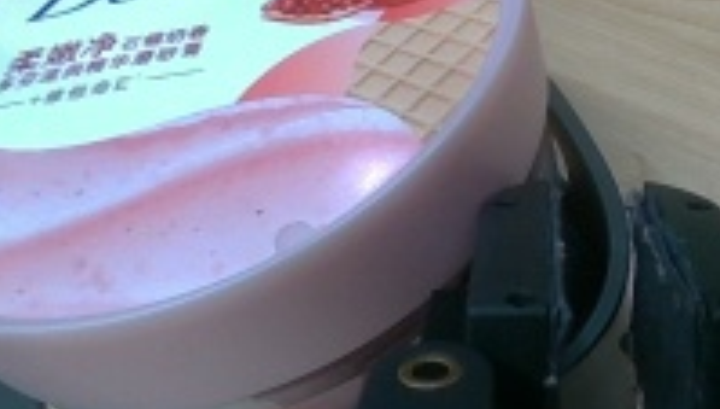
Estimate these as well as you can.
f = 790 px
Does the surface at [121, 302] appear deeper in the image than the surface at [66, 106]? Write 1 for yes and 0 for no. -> 0
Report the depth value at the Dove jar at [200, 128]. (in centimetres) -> 9.9 cm
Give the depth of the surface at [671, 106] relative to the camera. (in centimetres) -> 17.3 cm
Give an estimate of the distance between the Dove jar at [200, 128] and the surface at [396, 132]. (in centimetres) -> 2.8 cm
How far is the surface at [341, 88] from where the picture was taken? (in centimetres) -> 9.6 cm
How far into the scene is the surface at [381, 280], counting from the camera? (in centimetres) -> 7.8 cm
